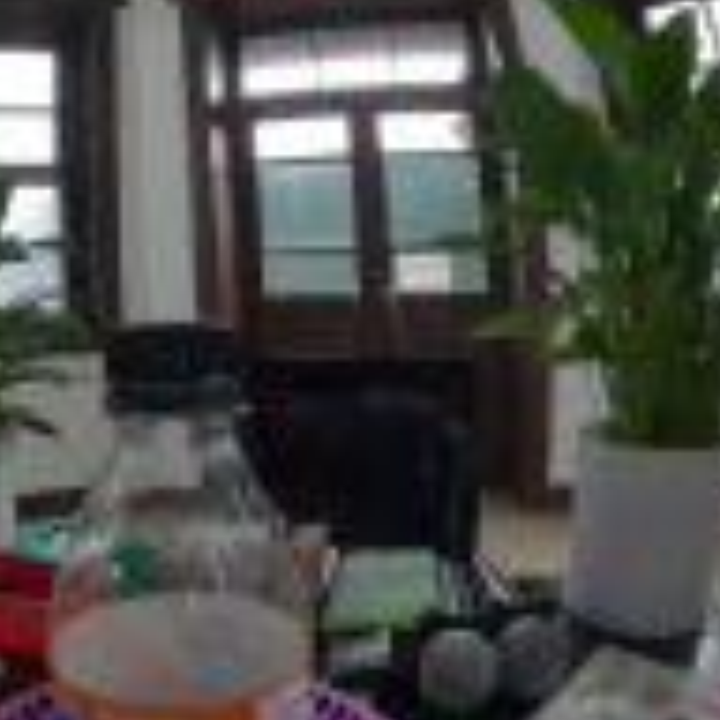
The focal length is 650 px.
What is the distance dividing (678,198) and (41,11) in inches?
149.40

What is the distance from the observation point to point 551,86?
0.557 metres

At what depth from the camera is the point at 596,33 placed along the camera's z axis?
559 millimetres

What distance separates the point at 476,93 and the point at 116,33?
6.810 ft

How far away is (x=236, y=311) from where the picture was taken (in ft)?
11.783

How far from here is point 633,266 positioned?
55.0 centimetres

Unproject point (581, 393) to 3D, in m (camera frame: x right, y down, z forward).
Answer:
(1.161, 0.146, 3.252)

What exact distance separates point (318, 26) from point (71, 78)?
150.1 cm

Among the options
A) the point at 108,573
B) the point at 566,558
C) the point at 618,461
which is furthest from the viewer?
the point at 566,558

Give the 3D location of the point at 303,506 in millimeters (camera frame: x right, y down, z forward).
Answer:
(-82, 224, 995)

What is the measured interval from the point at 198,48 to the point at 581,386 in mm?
2703

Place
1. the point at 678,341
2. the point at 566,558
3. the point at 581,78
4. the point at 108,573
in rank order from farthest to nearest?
the point at 581,78, the point at 566,558, the point at 678,341, the point at 108,573

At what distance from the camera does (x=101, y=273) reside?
3343 millimetres

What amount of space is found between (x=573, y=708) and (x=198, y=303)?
127.23 inches

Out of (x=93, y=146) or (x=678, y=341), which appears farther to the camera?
(x=93, y=146)

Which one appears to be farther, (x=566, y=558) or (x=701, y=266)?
(x=566, y=558)

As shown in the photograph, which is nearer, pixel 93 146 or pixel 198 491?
pixel 198 491

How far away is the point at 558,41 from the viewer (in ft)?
10.089

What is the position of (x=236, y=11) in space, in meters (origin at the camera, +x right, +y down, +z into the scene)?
(-0.585, -2.053, 3.407)

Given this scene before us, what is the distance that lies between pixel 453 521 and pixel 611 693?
1.876 ft

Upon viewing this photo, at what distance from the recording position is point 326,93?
3.579m

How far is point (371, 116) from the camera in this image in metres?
3.574

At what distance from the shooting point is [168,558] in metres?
0.098
